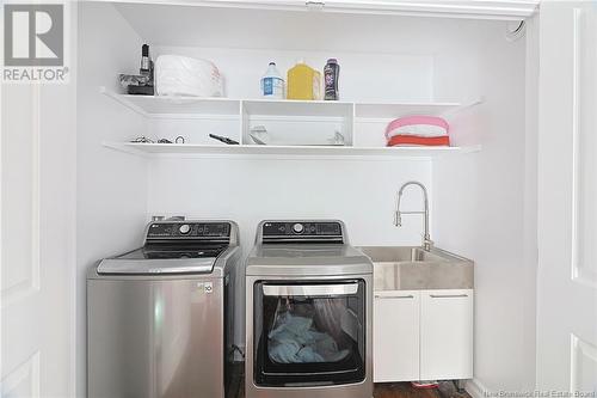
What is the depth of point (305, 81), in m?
1.967
